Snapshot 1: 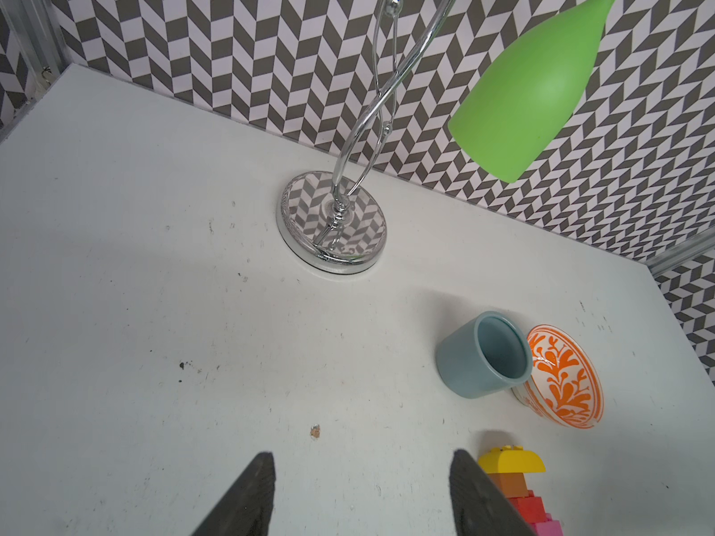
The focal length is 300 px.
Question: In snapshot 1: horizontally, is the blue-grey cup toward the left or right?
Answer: right

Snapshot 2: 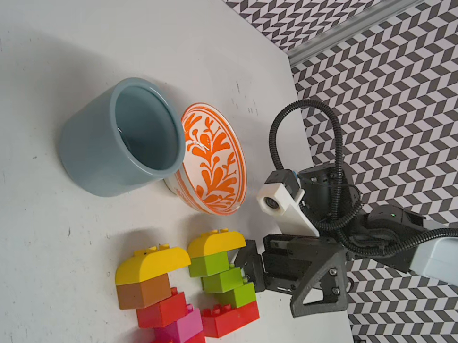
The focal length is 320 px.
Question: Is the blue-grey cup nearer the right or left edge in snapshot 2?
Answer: left

